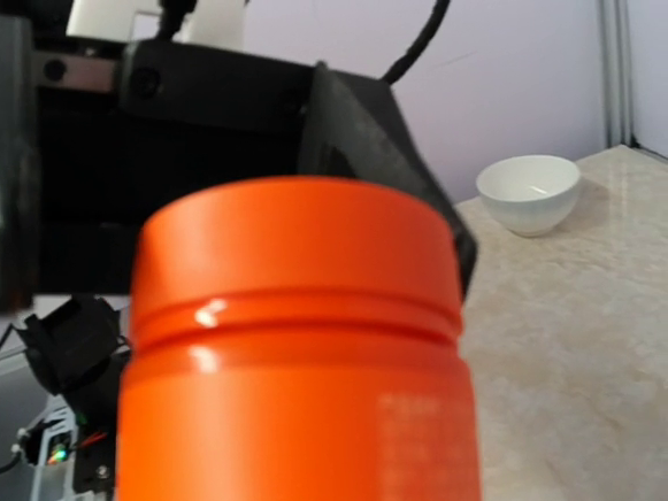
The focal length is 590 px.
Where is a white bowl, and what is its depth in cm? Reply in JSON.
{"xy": [534, 178], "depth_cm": 67.8}
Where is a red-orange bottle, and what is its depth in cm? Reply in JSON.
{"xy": [296, 408], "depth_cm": 6.1}
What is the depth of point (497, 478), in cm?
40.5
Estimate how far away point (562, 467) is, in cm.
39.5
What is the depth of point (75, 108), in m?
0.136
